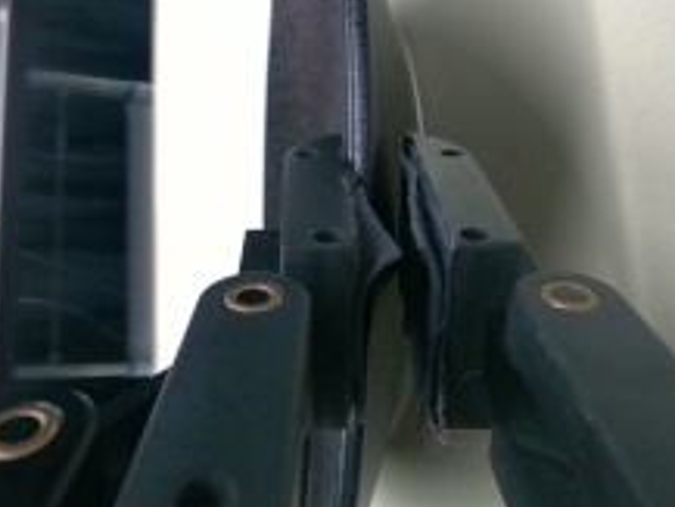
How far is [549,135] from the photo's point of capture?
0.18 metres

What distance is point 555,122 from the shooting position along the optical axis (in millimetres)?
180

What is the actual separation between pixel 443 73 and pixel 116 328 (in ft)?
5.66

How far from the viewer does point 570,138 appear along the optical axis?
17.5 centimetres

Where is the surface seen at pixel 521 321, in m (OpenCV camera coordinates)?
(0.021, 0.008, 0.076)

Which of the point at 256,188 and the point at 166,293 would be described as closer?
the point at 256,188

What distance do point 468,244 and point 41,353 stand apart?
1.85 m

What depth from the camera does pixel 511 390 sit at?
3.21 inches

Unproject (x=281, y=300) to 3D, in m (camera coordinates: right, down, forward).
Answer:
(-0.006, 0.005, 0.078)

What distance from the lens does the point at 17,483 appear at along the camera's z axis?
58 mm

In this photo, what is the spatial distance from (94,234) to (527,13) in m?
1.83

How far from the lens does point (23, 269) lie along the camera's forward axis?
179.0cm

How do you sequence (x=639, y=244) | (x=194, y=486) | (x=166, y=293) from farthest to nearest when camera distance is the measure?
(x=166, y=293) > (x=639, y=244) > (x=194, y=486)

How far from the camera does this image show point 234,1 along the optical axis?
1.342 feet

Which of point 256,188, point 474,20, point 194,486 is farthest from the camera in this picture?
point 256,188

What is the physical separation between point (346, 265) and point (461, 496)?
0.484 feet

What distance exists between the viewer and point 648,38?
0.15 meters

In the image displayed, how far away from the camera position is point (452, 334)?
8.8 cm

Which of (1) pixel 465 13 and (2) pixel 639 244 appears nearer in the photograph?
(2) pixel 639 244

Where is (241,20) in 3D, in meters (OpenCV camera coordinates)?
(-0.058, -0.140, 0.398)

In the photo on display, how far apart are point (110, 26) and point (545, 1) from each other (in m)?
1.94

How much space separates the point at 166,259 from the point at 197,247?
0.09 meters

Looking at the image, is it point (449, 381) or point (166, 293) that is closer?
point (449, 381)
